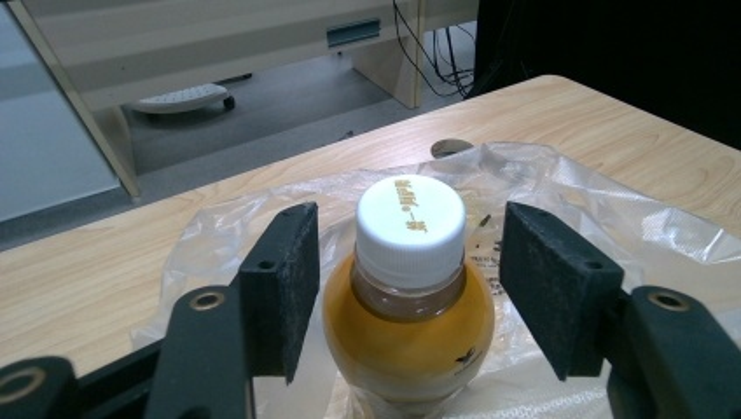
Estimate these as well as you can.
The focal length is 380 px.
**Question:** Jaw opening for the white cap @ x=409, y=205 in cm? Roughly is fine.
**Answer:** 3 cm

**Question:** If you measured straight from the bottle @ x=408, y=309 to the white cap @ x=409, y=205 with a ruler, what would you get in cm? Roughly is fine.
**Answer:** 3 cm

